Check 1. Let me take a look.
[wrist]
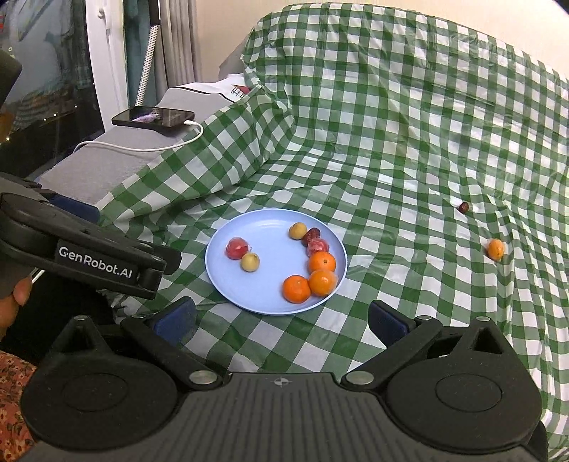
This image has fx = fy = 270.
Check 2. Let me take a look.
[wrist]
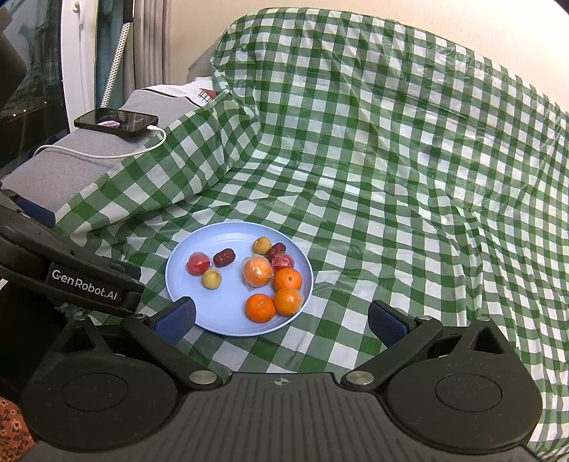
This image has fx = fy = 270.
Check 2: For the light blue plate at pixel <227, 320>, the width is 197mm.
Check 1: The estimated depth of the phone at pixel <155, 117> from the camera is 399mm.
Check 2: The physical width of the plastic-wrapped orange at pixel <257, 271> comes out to 39mm.
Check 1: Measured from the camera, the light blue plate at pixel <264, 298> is 339mm away.
